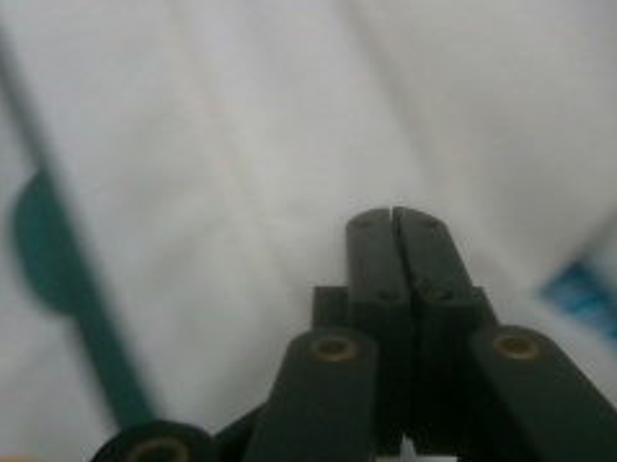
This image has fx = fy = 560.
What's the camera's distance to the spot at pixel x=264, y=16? approx. 15.2 cm
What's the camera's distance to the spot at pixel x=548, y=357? approx. 6.8 cm
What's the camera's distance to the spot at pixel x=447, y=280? approx. 8.4 cm
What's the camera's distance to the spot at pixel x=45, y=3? approx. 15.5 cm
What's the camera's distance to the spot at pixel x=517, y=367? approx. 6.6 cm
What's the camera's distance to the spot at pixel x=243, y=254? approx. 13.1 cm
